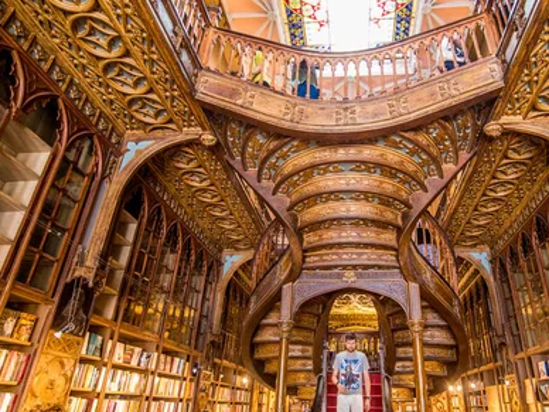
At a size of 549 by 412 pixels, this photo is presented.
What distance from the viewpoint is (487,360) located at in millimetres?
6761

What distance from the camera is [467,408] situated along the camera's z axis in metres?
7.68

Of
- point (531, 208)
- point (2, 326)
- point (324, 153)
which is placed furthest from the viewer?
point (531, 208)

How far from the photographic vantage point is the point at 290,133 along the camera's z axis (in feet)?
13.2

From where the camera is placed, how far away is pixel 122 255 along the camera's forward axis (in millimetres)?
4946

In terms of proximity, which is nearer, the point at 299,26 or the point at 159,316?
the point at 159,316

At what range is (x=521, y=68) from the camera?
3153mm

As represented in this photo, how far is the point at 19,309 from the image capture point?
11.9 ft

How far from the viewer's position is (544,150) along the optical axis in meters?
4.25

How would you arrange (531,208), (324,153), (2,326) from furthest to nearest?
1. (531,208)
2. (324,153)
3. (2,326)

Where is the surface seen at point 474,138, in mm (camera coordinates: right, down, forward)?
(2059, -699, 3694)

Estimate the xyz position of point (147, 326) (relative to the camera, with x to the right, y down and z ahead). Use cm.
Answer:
(-162, 159, 533)

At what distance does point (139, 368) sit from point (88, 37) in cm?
378

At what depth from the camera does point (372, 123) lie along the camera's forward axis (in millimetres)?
3806

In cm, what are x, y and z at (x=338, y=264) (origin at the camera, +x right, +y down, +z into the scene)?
(87, 77, 502)

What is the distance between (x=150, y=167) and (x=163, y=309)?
1.98m

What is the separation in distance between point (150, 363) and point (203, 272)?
1.99 metres

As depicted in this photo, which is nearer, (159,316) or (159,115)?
(159,115)

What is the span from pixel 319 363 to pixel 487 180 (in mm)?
3634

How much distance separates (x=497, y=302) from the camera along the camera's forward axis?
6239 millimetres

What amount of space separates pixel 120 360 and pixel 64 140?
2567 mm

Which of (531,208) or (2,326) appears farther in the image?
(531,208)

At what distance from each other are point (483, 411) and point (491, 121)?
20.3 feet
